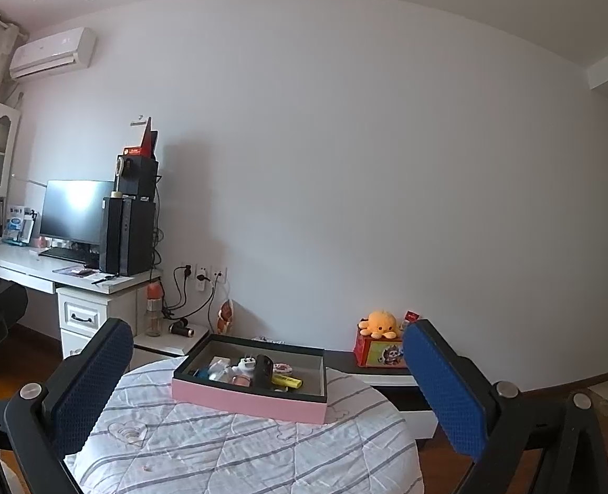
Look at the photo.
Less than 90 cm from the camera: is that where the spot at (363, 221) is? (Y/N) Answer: N.
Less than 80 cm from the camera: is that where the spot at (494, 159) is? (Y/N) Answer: N.
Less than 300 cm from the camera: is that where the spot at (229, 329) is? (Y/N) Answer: Y.
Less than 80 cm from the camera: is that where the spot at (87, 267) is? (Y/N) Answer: N.
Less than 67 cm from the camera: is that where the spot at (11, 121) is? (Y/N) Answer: N.
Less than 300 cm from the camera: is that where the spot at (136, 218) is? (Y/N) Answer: Y.
